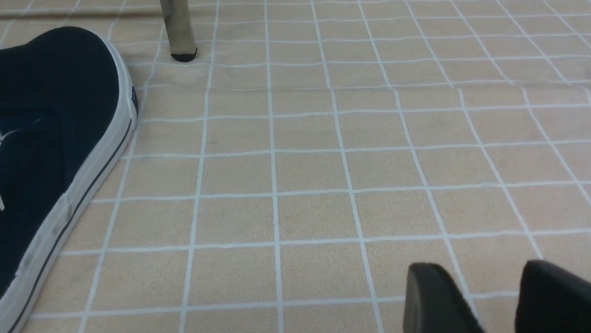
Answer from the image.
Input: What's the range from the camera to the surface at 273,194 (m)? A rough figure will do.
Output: The surface at 273,194 sits about 0.32 m away.
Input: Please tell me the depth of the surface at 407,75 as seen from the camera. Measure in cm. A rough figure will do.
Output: Roughly 42 cm.
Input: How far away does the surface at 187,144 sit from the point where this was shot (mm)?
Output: Roughly 355 mm from the viewpoint.
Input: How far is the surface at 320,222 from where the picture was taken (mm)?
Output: 298 mm from the camera.
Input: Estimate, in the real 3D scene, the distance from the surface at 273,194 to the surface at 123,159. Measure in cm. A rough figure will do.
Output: I'd say 11 cm.
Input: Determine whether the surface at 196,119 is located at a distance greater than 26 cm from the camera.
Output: yes
